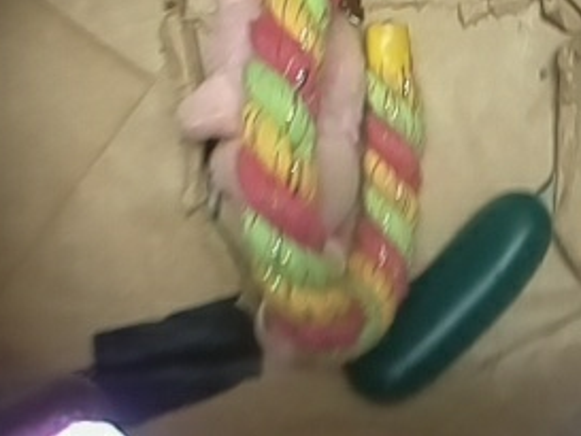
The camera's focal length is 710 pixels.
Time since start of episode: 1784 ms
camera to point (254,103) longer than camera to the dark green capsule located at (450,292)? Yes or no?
no

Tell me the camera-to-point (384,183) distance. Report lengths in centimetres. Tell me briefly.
I'd estimate 19.1 cm.

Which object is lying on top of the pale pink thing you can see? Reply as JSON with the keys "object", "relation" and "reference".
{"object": "striped twisted cane", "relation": "on", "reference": "pale pink thing"}

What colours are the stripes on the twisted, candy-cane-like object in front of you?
Red, green and yellow

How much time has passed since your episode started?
1784 ms have passed since the episode started.

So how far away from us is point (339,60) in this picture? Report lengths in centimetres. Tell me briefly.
Roughly 17.6 cm from the viewpoint.

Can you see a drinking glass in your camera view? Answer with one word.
No

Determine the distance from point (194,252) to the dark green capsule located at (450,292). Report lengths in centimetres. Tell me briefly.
That's roughly 7.3 cm.

